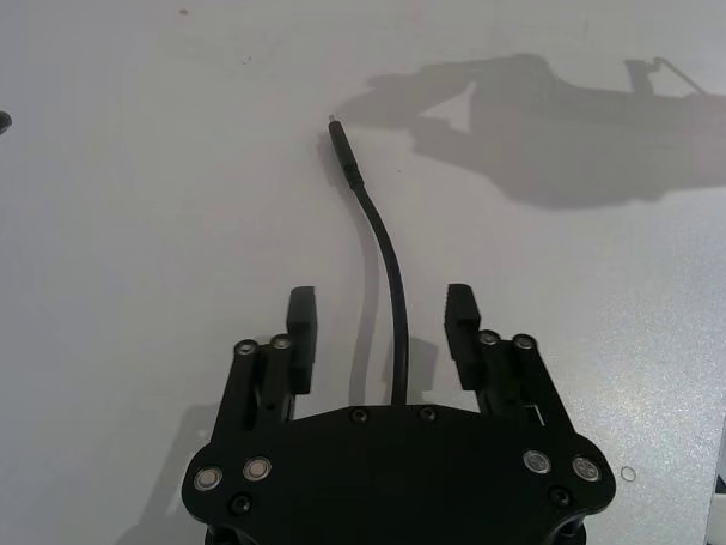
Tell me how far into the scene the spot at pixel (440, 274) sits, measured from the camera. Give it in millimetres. 202 mm.
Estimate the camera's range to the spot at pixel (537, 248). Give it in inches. 8.1 in.
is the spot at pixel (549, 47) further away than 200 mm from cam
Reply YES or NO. YES.
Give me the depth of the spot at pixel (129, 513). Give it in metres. 0.164 m.
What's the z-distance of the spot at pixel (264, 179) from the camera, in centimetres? 23.1 cm.
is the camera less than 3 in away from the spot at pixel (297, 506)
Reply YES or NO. NO.
